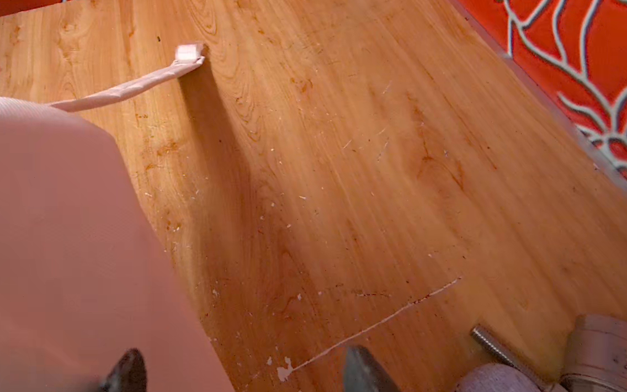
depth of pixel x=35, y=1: 528 mm
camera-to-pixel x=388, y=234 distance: 379 mm
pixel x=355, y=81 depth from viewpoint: 466 mm
